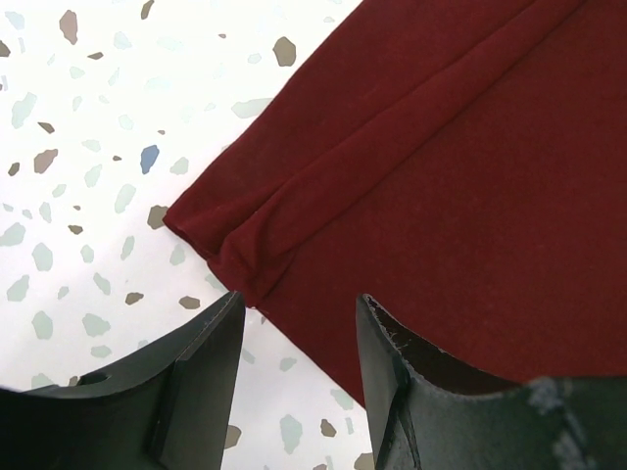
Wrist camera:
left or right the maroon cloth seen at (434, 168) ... right
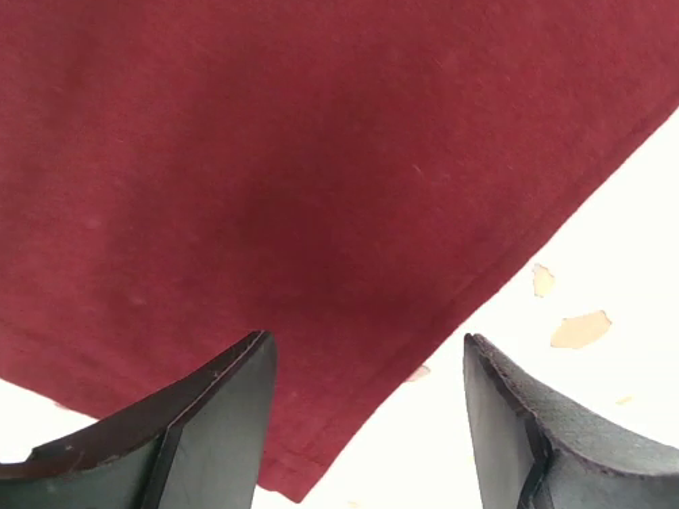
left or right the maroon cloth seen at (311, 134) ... left
